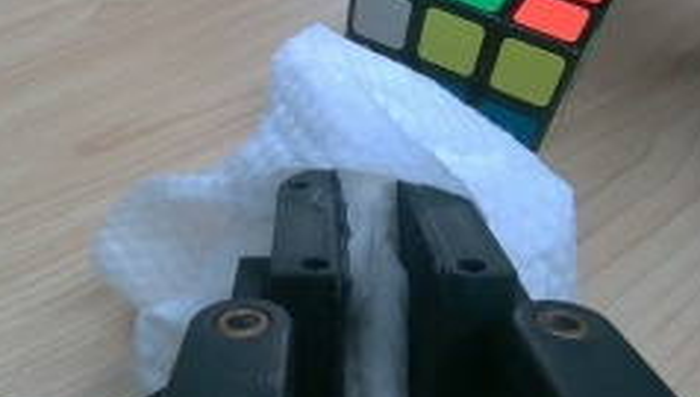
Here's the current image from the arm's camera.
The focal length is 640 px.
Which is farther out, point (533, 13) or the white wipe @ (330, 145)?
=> Point (533, 13).
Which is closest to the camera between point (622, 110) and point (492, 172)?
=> Point (492, 172).
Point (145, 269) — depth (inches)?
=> 5.1 inches.
